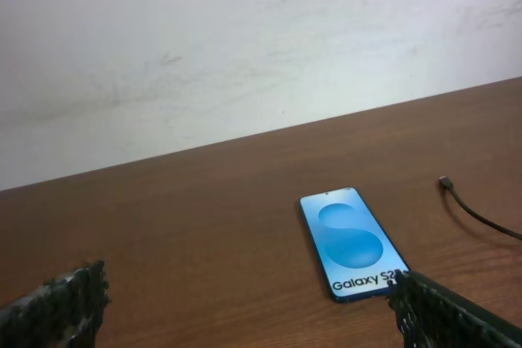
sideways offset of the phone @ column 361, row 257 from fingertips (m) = right 0.10
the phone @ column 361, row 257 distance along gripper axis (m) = 0.17
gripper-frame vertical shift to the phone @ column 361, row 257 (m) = down 0.14
